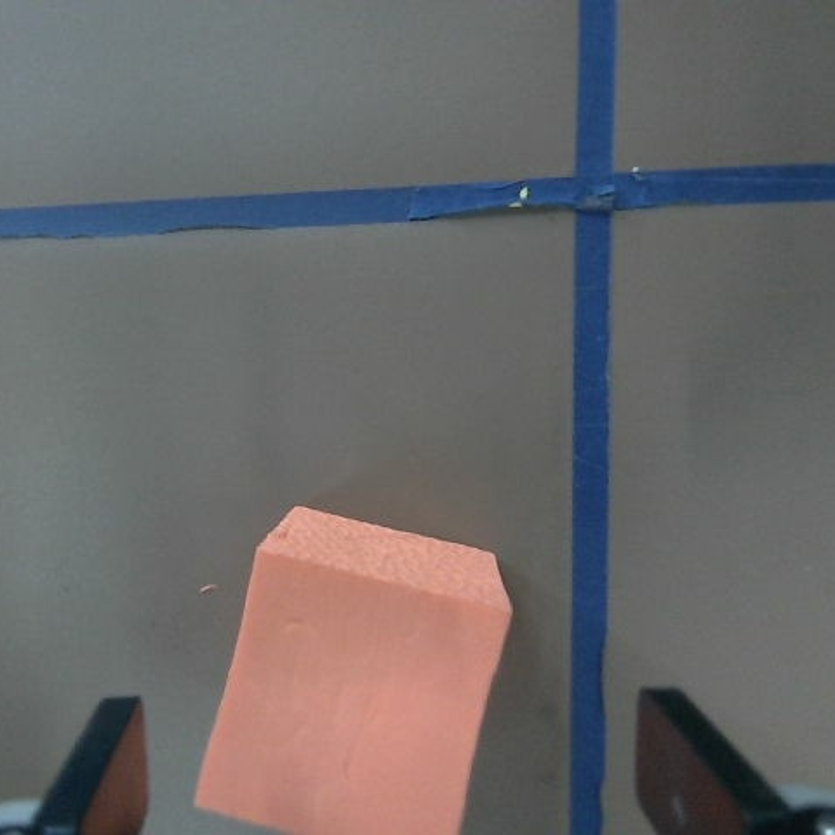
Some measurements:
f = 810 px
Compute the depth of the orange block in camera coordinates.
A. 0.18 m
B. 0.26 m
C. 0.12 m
A
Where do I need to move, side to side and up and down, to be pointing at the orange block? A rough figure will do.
left by 0.00 m, up by 0.01 m
